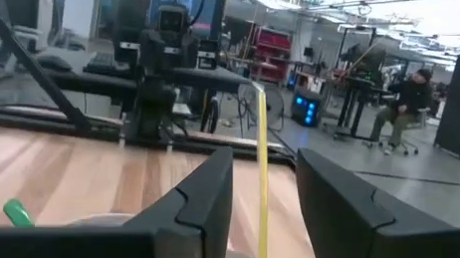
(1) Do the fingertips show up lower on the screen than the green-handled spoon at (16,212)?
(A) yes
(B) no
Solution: B
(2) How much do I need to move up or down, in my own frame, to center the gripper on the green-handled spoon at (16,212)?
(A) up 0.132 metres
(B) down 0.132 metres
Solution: B
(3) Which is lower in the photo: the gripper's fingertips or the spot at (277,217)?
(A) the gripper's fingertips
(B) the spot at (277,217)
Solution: B
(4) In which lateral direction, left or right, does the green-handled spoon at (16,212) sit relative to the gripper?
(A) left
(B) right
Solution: A
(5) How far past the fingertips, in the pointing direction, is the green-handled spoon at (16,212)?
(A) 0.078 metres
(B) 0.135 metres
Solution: B
